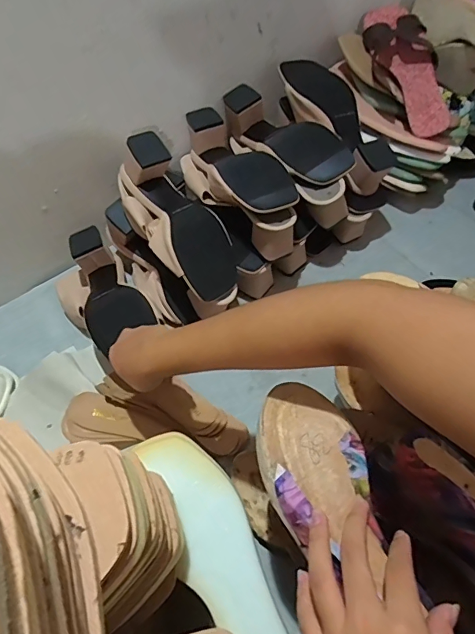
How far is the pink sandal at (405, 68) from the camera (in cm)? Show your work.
Opposite edges: (379, 8), (446, 130)
Actual size ≈ 22.4 cm
Size in the image = √((446 - 379)² + (130 - 8)²) = 139 px
Focal length ≈ 450 px
Distance from the camera = focal length · actual size / size in the image = 450 · 22.4 / 139 = 72.5 cm
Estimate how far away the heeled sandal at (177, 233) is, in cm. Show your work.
Opposite edges: (127, 142), (236, 294)
Actual size ≈ 25.2 cm
Size in the image = √((236 - 127)² + (294 - 142)²) = 187 px
Distance from the camera = focal length · actual size / size in the image = 450 · 25.2 / 187 = 60.6 cm
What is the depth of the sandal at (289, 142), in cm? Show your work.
Opposite edges: (223, 97), (352, 168)
Actual size ≈ 22.3 cm
Size in the image = √((352 - 223)² + (168 - 97)²) = 147 px
Distance from the camera = focal length · actual size / size in the image = 450 · 22.3 / 147 = 68.3 cm
